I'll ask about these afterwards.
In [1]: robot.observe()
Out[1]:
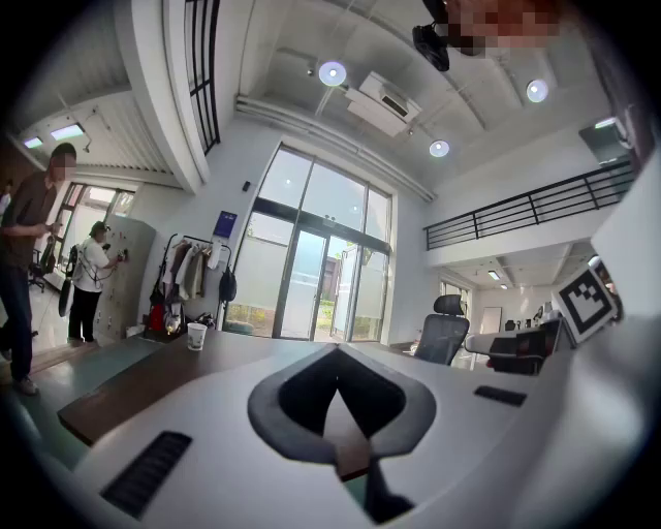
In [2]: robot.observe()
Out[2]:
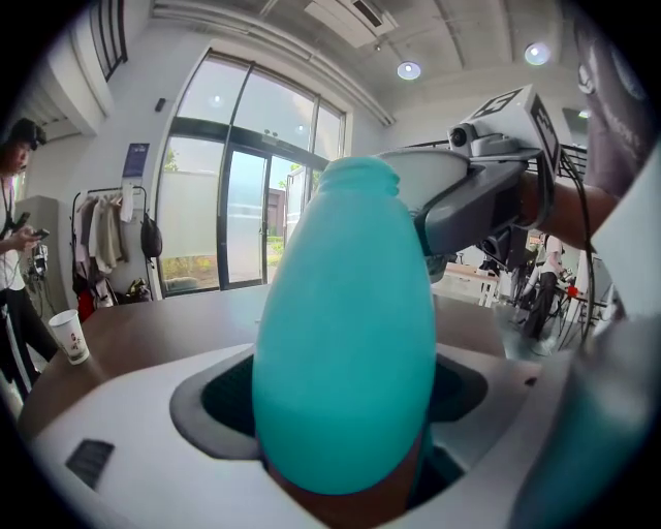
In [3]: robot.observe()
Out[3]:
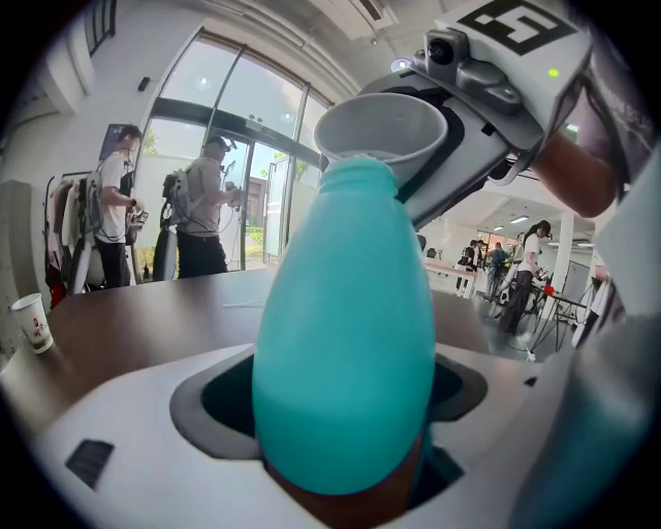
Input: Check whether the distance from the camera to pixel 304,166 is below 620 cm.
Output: yes
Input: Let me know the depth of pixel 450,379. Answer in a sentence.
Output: Along the camera's viewing axis, pixel 450,379 is 8 cm out.
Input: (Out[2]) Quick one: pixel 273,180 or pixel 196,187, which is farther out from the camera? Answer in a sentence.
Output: Between pixel 196,187 and pixel 273,180, the object deeper in the scene is pixel 273,180.
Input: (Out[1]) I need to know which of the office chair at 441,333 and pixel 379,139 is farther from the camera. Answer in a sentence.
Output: Between the office chair at 441,333 and pixel 379,139, the greater distance from the camera belongs to pixel 379,139.
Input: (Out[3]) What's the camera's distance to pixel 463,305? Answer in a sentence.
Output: The distance between the lens and pixel 463,305 is 45 cm.
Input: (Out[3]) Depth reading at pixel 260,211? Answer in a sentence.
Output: Pixel 260,211 is at a depth of 265 cm.
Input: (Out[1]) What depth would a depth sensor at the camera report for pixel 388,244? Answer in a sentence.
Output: The z-distance from the camera to pixel 388,244 is 389 cm.
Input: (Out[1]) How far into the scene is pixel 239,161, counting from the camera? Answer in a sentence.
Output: Relative to the camera, pixel 239,161 sits at a depth of 243 cm.
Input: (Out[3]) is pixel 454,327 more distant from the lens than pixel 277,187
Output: no
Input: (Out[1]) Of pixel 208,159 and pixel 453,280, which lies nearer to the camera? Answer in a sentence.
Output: When pixel 208,159 and pixel 453,280 are compared by distance to the camera, the closer is pixel 208,159.
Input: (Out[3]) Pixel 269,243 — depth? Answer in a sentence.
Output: The camera is separated from pixel 269,243 by 299 cm.
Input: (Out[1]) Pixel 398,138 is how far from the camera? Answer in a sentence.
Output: The image puts pixel 398,138 at a depth of 345 cm.
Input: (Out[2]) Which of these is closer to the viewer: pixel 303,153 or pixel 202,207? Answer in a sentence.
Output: For pixel 303,153 versus pixel 202,207, closer to the camera is pixel 202,207.
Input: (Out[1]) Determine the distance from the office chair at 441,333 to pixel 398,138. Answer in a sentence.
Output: The Euclidean distance from the office chair at 441,333 to pixel 398,138 measures 480 cm.
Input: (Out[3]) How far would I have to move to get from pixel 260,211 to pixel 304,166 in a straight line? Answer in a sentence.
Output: Going straight from pixel 260,211 to pixel 304,166 covers 128 cm.
